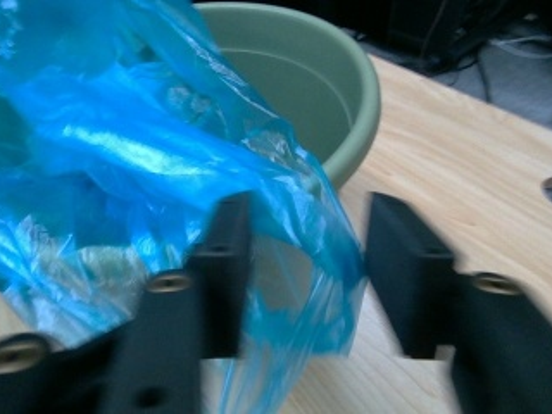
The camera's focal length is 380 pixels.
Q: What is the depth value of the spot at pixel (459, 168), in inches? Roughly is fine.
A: around 16 in
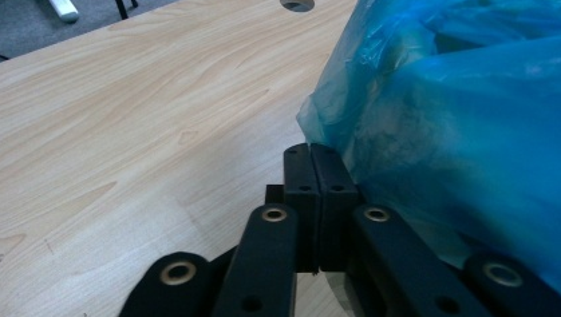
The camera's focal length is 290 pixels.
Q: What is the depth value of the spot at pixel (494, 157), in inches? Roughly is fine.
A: around 3 in
